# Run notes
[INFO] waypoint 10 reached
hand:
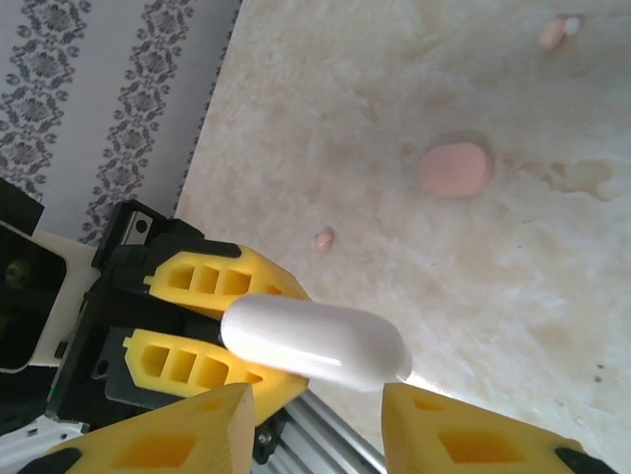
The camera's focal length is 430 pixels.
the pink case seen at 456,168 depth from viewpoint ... 34.0 cm
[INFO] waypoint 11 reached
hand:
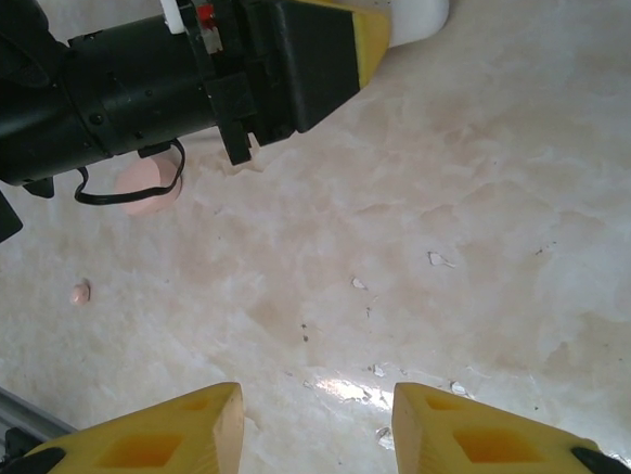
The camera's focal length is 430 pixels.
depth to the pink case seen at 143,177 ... 33.3 cm
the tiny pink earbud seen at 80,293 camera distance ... 41.5 cm
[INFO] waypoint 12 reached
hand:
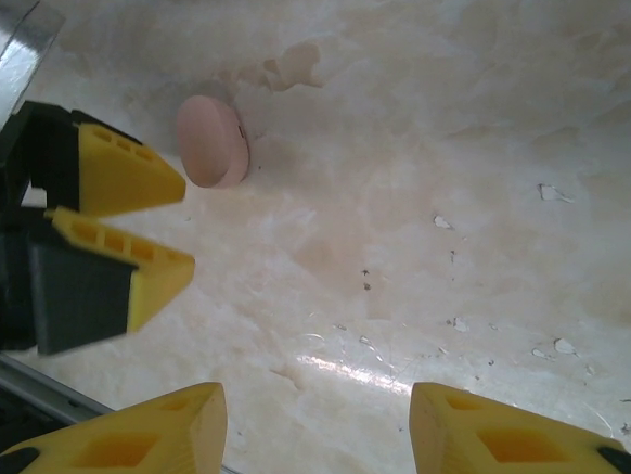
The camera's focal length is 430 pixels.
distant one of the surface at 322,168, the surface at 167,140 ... the surface at 167,140
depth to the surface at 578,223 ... 19.3 cm
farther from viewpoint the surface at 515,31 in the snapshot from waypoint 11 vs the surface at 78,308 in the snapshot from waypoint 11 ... the surface at 78,308 in the snapshot from waypoint 11
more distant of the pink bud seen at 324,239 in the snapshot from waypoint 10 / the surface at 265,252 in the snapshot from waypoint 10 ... the surface at 265,252 in the snapshot from waypoint 10
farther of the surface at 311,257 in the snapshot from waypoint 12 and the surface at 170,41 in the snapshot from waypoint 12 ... the surface at 170,41 in the snapshot from waypoint 12
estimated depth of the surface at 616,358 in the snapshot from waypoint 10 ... 27.4 cm
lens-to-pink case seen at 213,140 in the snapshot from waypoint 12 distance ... 26.9 cm
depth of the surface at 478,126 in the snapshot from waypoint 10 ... 35.7 cm
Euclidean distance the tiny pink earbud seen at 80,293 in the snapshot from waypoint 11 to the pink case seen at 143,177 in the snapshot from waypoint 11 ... 16.2 cm
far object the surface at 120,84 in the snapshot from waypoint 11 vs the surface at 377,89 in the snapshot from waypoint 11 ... the surface at 377,89 in the snapshot from waypoint 11
